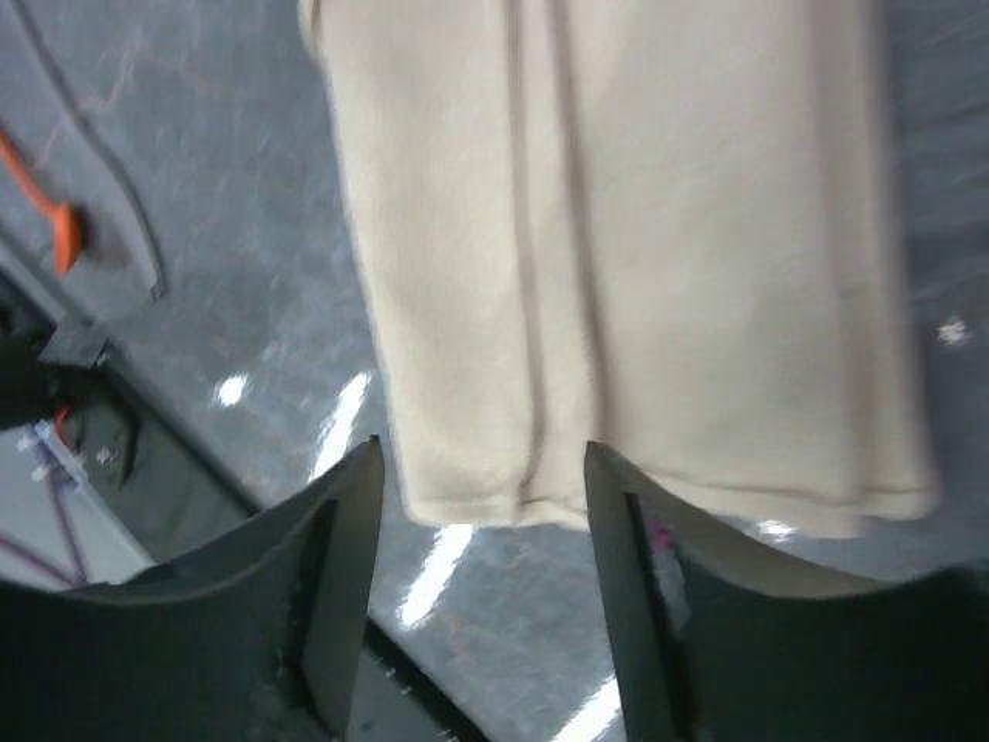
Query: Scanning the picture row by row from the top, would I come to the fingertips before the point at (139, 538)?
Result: Yes.
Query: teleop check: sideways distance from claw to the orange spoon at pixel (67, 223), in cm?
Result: left 24.8
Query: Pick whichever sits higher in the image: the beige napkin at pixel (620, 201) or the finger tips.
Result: The beige napkin at pixel (620, 201).
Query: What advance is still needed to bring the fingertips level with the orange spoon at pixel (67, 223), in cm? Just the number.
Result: 21.7
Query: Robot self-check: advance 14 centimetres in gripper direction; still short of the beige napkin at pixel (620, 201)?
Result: No.
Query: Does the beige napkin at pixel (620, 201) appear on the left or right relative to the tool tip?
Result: right
